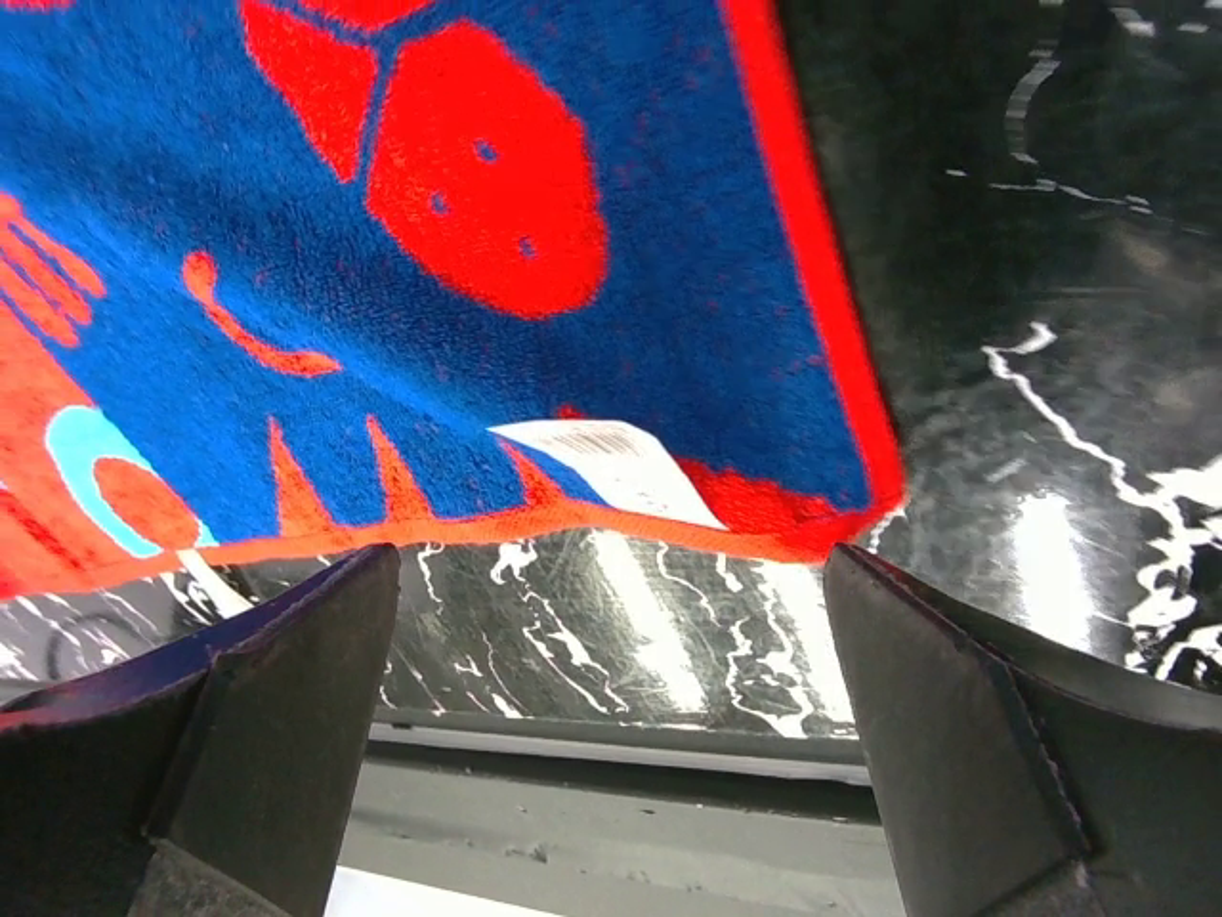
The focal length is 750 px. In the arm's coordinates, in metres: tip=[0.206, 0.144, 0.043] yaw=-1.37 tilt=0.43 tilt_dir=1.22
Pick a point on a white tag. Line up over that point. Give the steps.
White tag: at (625, 467)
Where the gripper would land: (661, 471)
Gap right in the picture ≈ -0.009 m
Gap up in the picture ≈ -0.001 m
Picture right, in the arm's axes = (cos(yaw), sin(yaw)) = (cos(-1.37), sin(-1.37)) = (0.199, -0.980)
Picture up, in the arm's axes = (-sin(yaw), cos(yaw)) = (0.980, 0.199)
Move = gap right · picture right + gap up · picture up = -0.009 · (0.199, -0.980) + (-0.001) · (0.980, 0.199) = (-0.003, 0.009) m
New position = tip + move = (0.206, 0.144) + (-0.003, 0.009) = (0.203, 0.153) m
Length of the move = √((-0.003)² + 0.009²) = 0.009 m
Lined up before moving (within 0.02 m)? 0.009 < 0.02, so yes
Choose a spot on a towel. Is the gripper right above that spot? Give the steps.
Towel: at (363, 272)
Where the gripper would land: (661, 471)
Gap right in the picture ≈ -0.071 m
Gap up in the picture ≈ 0.039 m
Picture right, in the arm's axes = (cos(yaw), sin(yaw)) = (cos(-1.37), sin(-1.37)) = (0.199, -0.980)
Picture up, in the arm's axes = (-sin(yaw), cos(yaw)) = (0.980, 0.199)
Move = gap right · picture right + gap up · picture up = -0.071 · (0.199, -0.980) + 0.039 · (0.980, 0.199) = (0.024, 0.077) m
New position = tip + move = (0.206, 0.144) + (0.024, 0.077) = (0.230, 0.221) m
Length of the move = √(0.024² + 0.077²) = 0.081 m
Lined up (within 0.02 m)? 0.081 ≥ 0.02, so no
